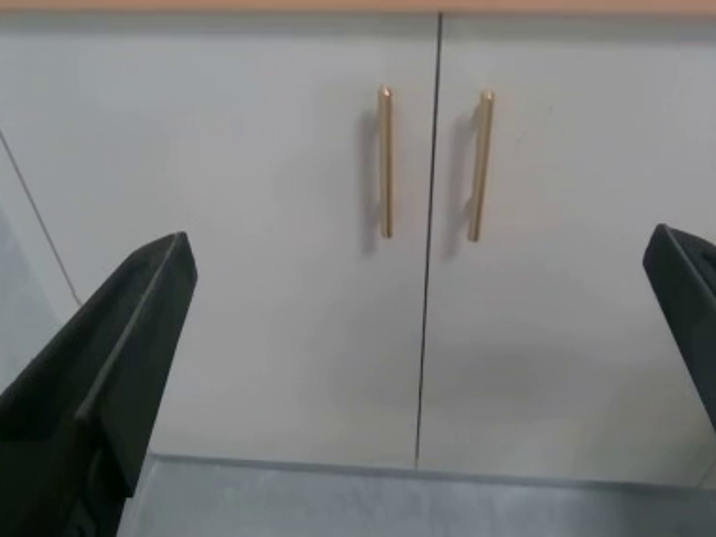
In this picture, how far from the camera is pixel [476, 423]? Measure in millimetres.
807 mm
which one is more distant the cabinet doors seen at [425, 169] or pixel [264, 462]
pixel [264, 462]
Tell me the distance from the camera to pixel [91, 47]. Measure in millimetres.
509 mm
What's the camera's distance to pixel [519, 183]? Measure in millimetres.
552 mm
How much distance lies between pixel [476, 423] and pixel [374, 186], point to point? Measure in millimetres.
398 mm
From where this photo was taken, how far away is pixel [286, 472]? Measure in millimetres.
989 mm
Depth of pixel [374, 186] from the viewer? Measure in millimetres.
571 mm
